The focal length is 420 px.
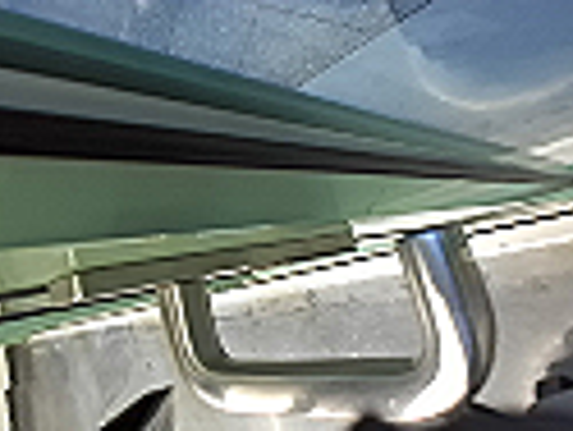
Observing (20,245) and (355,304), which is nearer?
(20,245)

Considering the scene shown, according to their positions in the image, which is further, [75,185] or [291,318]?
[291,318]

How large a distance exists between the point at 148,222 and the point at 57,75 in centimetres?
5.9

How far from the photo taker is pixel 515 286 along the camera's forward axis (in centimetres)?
105.6

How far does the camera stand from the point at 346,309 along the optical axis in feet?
4.639

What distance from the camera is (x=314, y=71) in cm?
14.7

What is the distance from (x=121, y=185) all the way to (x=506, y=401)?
122.1 centimetres

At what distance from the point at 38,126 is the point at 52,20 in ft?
0.083

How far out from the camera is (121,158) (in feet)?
0.337

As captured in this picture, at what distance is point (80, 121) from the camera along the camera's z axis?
0.096 meters

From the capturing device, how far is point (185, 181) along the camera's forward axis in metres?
0.127

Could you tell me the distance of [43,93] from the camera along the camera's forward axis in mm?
90

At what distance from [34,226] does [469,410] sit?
16.5cm

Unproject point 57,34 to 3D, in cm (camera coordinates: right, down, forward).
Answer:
(-5.2, -4.1, 9.0)

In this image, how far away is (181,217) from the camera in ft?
0.483

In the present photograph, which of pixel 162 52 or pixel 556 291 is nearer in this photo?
pixel 162 52

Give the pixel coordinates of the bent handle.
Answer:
(446, 327)

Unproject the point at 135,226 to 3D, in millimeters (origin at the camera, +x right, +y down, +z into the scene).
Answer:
(-51, 4, 135)
